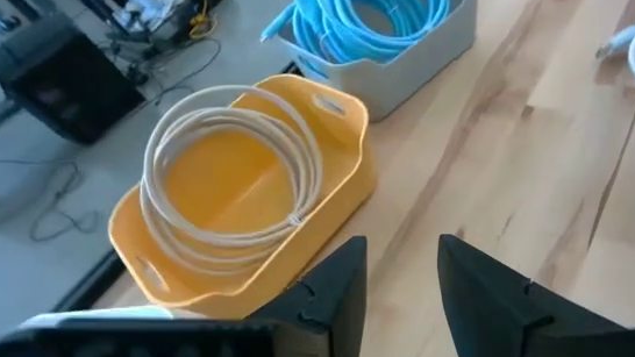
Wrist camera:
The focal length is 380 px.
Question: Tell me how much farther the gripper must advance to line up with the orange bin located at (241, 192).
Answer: 26.0 centimetres.

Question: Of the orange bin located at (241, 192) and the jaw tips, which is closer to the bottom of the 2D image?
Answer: The jaw tips.

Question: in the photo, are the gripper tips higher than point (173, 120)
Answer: No.

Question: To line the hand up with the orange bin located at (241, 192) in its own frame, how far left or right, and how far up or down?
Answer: 13.7 centimetres to the left, then 8.3 centimetres down.

